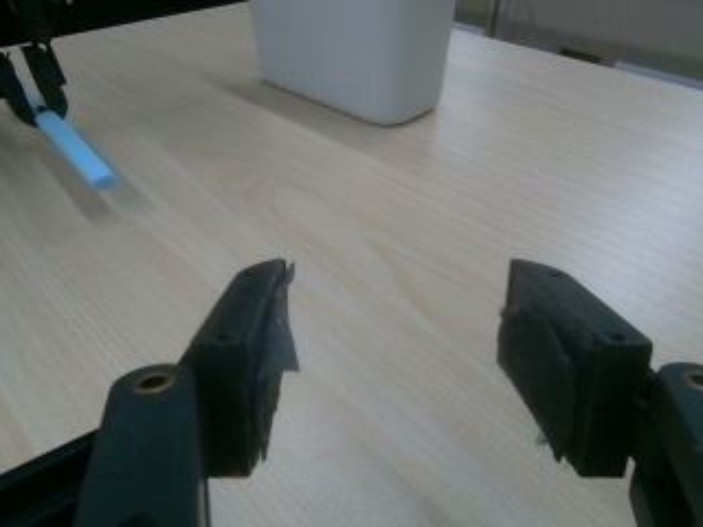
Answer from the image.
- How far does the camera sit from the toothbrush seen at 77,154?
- 245 millimetres
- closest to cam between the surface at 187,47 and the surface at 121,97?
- the surface at 121,97
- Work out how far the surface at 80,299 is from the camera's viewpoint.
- 193 millimetres
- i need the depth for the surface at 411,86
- 304 millimetres
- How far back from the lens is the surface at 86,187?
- 256 millimetres
